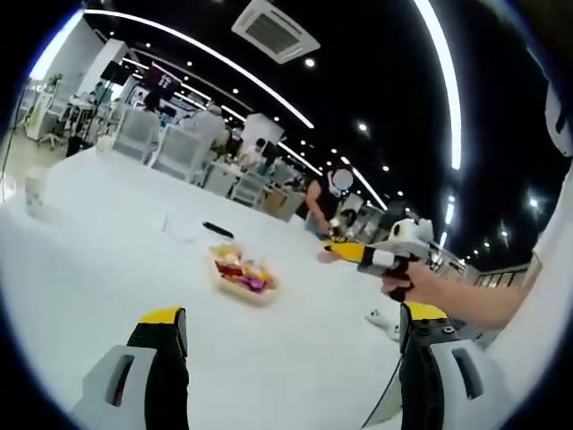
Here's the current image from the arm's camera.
Between the spot at pixel (448,176) and the spot at pixel (438,144), the one lying at greater depth is the spot at pixel (448,176).
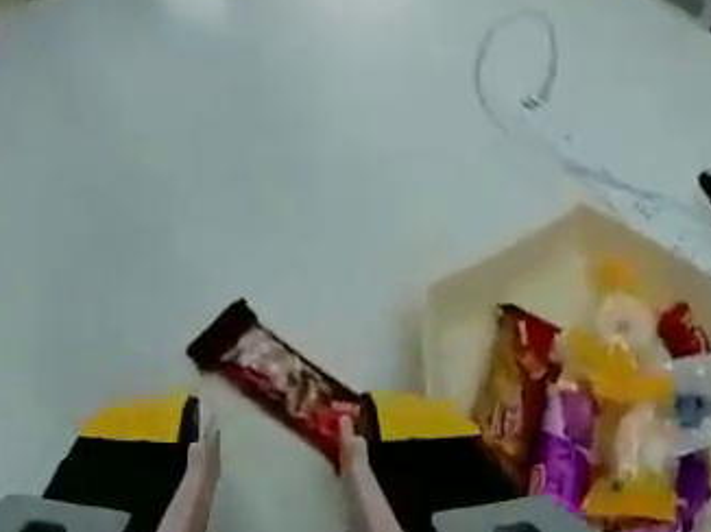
Between the spot at pixel (271,358) and the spot at pixel (234,105), the one lying at greater depth is the spot at pixel (234,105).
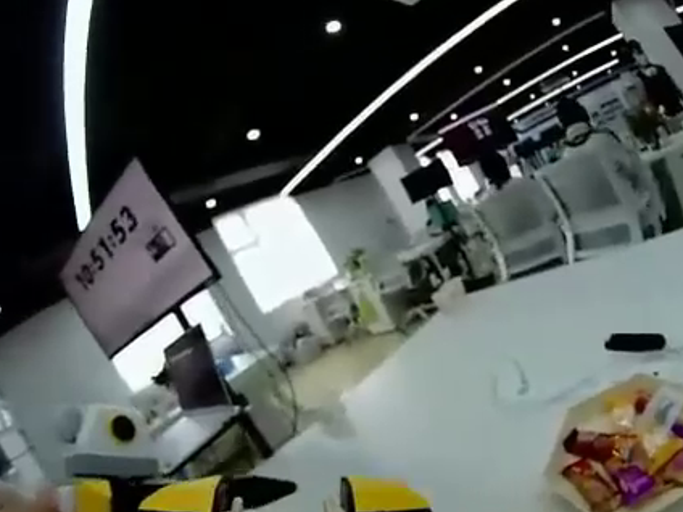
Between the spot at pixel (358,301) and the spot at pixel (385,403), the one lying at greater depth is the spot at pixel (358,301).
